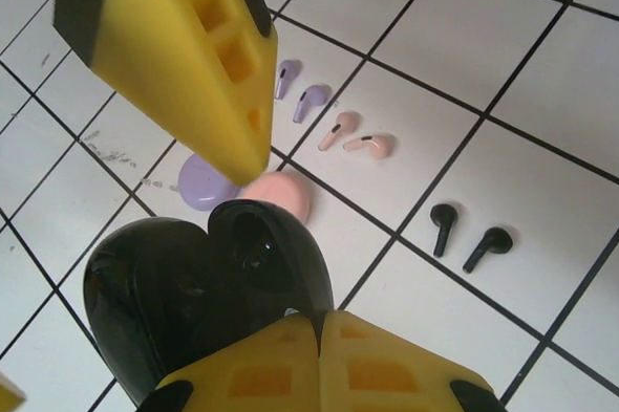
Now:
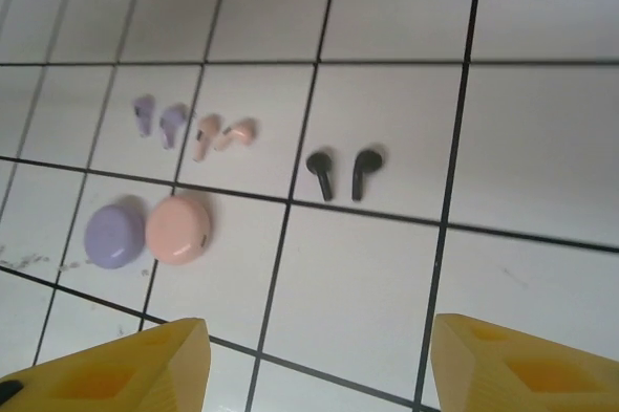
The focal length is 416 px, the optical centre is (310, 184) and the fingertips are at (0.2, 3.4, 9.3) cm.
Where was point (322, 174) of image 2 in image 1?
[445, 230]
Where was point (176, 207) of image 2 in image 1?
[284, 183]
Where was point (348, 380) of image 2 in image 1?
out of view
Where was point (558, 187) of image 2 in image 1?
out of view
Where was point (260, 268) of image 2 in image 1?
[338, 283]
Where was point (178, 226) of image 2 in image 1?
[279, 205]
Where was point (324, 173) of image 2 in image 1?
[447, 230]
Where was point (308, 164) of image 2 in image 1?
[434, 211]
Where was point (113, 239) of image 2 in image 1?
[209, 184]
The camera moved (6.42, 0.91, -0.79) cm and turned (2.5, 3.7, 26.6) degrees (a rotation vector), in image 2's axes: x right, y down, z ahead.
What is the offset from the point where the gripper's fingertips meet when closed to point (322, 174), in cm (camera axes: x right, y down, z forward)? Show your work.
Same point in image 1: (445, 230)
Lens distortion: small
With the camera's turn undone = (445, 230) rotated by (-2.5, -3.7, -26.6) degrees = (427, 188)
Disparity in x = 427 - 322 = 105 px
Pixels from centre = 427 - 310 = 117 px
Depth = (focal length × move right - pixels from centre × move ahead) / disparity = (416 × 6.42 - 117 × (-0.79)) / 105 = (2670.72 - (-92.43)) / 105 = 2763.15 / 105 = 26.3 cm
Right of the camera = (x - centre x) × depth / focal length = (322 - 310) × 26.3 / 416 = 0.8 cm
Down from the camera = (y - centre y) × depth / focal length = (174 - 184) × 26.3 / 416 = -0.6 cm
From the fingertips = (right, down, depth) - fingertips = (0.8, -0.6, 26.3) - (0.2, 3.4, 9.3) = (0.6, -4.0, 17.0) cm
Between the fingers? no
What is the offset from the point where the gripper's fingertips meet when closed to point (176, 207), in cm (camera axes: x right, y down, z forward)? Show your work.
Same point in image 1: (284, 183)
Lens distortion: small
With the camera's turn undone = (284, 183) rotated by (-2.5, -3.7, -26.6) degrees = (264, 219)
Disparity in x = 264 - 176 = 88 px
Pixels from centre = 264 - 310 = -46 px
Depth = (focal length × move right - pixels from centre × move ahead) / disparity = (416 × 6.42 - (-46) × (-0.79)) / 88 = (2670.72 - 36.34) / 88 = 2634.38 / 88 = 29.9 cm
Right of the camera = (x - centre x) × depth / focal length = (176 - 310) × 29.9 / 416 = -9.6 cm
Down from the camera = (y - centre y) × depth / focal length = (207 - 184) × 29.9 / 416 = 1.7 cm
From the fingertips = (right, down, depth) - fingertips = (-9.6, 1.7, 29.9) - (0.2, 3.4, 9.3) = (-9.8, -1.7, 20.6) cm
Between the fingers? no
